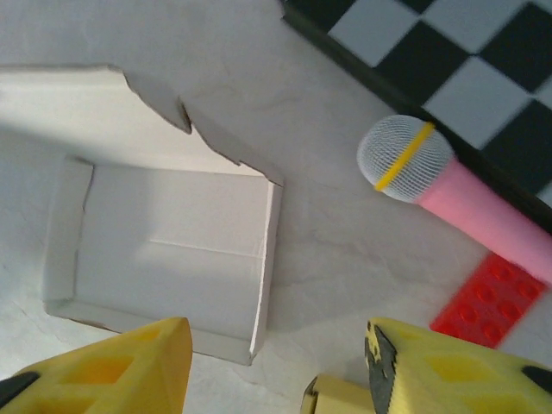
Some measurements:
- So how far away from us is the box tray near (164,250) in this picture in cm? Just the number.
= 29.4
- Give the 3D distance separating the pink toy microphone near (448,185) and the box tray near (164,250). Answer in cm. Just the number.
= 22.5
- What is the distance between the camera and the red brick near (483,302) in cm? Just the number.
= 20.5
- Does the spot at (124,245) fall at a range of less than 80 centimeters from the camera? (Y/N)
= Y.
- Under 40 centimeters from the camera, the pink toy microphone near (448,185)? (Y/N)
= Y.
- What's the distance from my viewpoint to the spot at (184,304) in cm? Just the number.
= 28.5
- Judging from the image, how far is the red brick near (483,302) from the spot at (286,311) in cm? Just the number.
= 13.1
